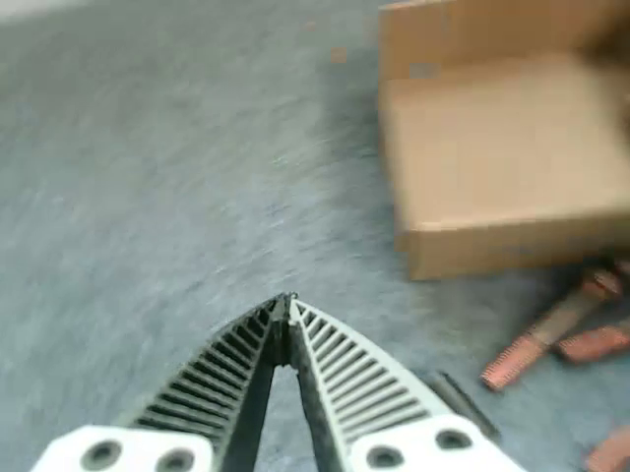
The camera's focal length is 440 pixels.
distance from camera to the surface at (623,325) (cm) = 19.1
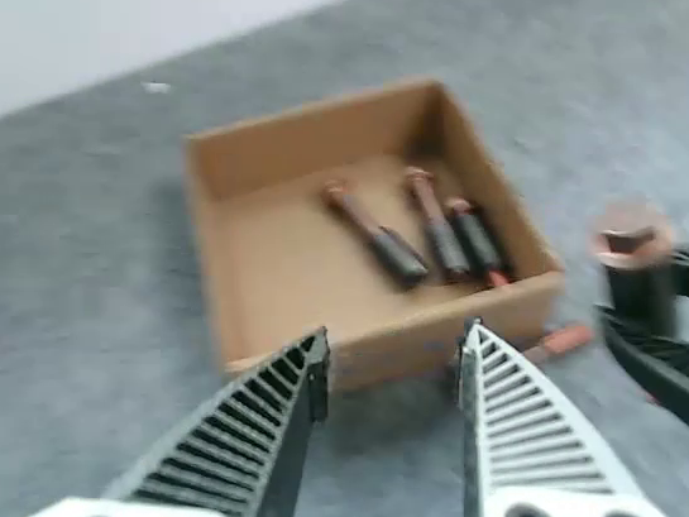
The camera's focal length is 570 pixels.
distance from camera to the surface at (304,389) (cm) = 11.4
